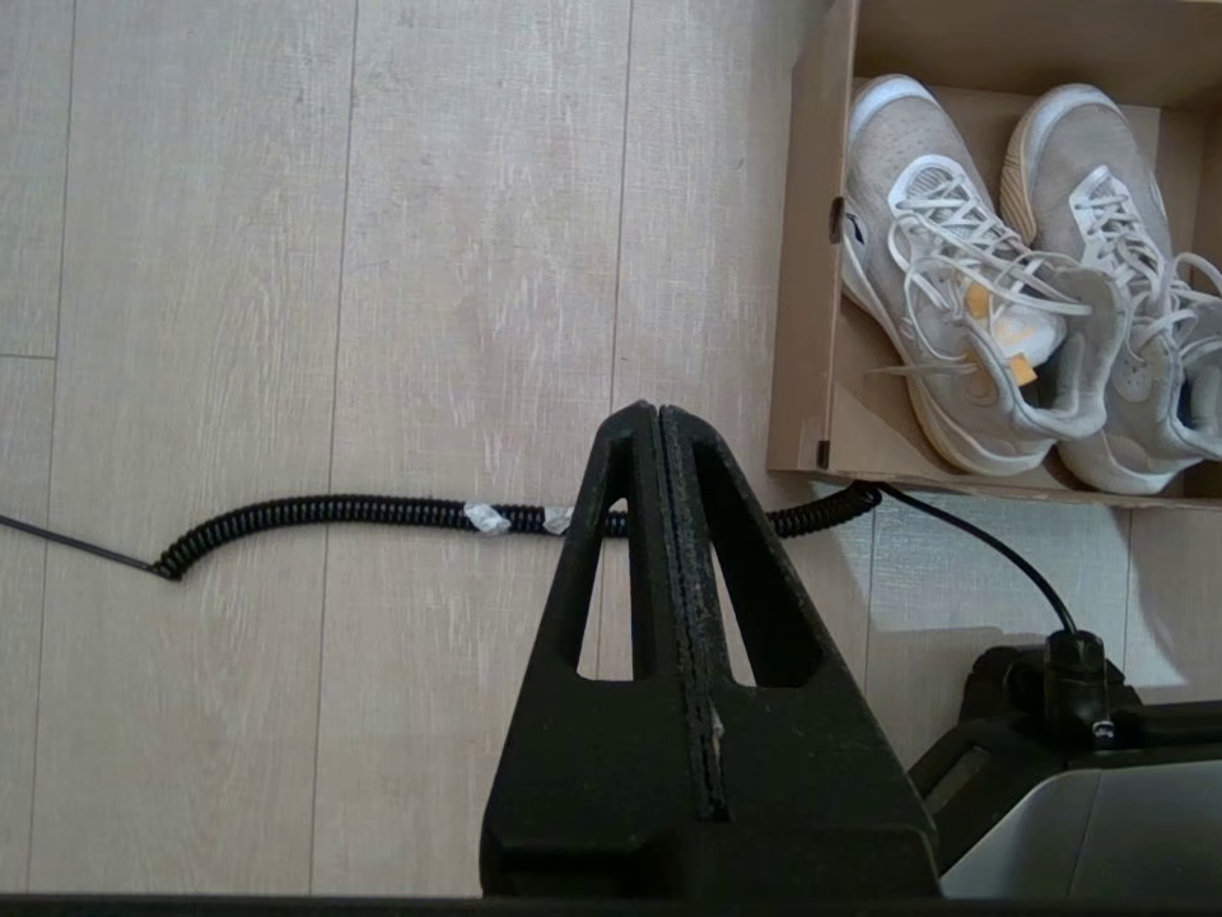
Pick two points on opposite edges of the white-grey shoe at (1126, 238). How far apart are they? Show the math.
True span ≈ 28.0 cm
Edge pixels: (1089, 86), (1183, 468)
Span in pixels = √((1183 - 1089)² + (468 - 86)²) = 393 px
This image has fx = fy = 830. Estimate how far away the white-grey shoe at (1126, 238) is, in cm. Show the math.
Distance = focal length × true span / span in pixels = 830 × 28.0 / 393 = 59.1 cm
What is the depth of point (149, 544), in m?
0.623
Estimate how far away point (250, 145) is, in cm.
62.9
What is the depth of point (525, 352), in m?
0.640
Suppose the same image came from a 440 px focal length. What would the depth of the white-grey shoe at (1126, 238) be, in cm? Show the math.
Distance = focal length × true span / span in pixels = 440 × 28.0 / 393 = 31.3 cm
